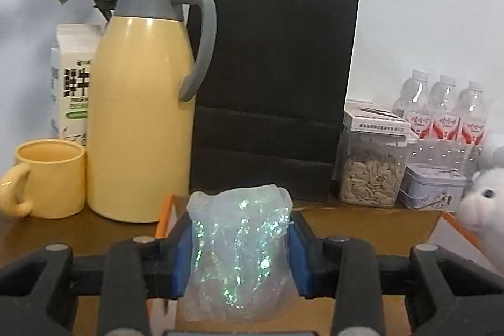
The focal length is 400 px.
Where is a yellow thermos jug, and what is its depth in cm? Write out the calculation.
Position in the image: (143, 118)
Endpoints: (89, 84), (195, 104)
Size in pixels = sqrt((195 - 89)^2 + (104 - 84)^2) = 108 px
True size ≈ 13.1 cm
Depth = focal length * true size / size in pixels = 400 * 13.1 / 108 = 48.5 cm
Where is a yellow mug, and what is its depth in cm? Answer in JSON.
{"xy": [47, 178], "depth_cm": 43.7}
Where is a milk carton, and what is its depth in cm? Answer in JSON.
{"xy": [73, 80], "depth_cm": 52.3}
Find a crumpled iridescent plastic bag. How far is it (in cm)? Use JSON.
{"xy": [237, 275], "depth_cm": 13.5}
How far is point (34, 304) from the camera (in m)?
0.066
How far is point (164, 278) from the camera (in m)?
0.101
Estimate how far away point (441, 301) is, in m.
0.068
